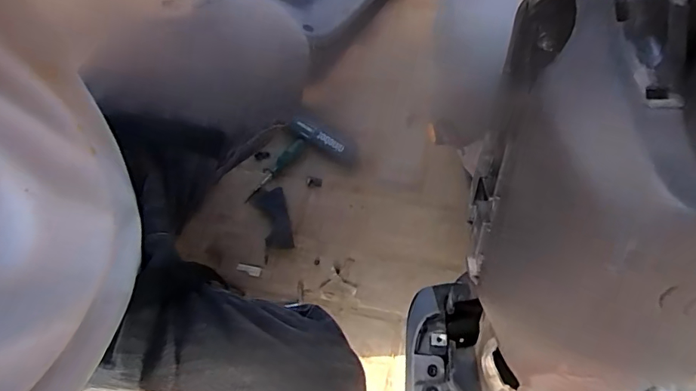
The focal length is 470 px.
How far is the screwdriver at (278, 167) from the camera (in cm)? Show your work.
Opposite edges: (245, 200), (305, 145)
True size across the view ≈ 14.2 cm
Size in pixels = √((305 − 245)² + (200 − 145)²) = 81 px
Distance = focal length × true size / size in pixels = 470 × 14.2 / 81 = 82.4 cm
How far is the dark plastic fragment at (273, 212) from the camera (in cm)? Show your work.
Opposite edges: (265, 189), (279, 249)
True size across the view ≈ 10.6 cm
Size in pixels = √((279 − 265)² + (249 − 189)²) = 62 px
Distance = focal length × true size / size in pixels = 470 × 10.6 / 62 = 80.4 cm
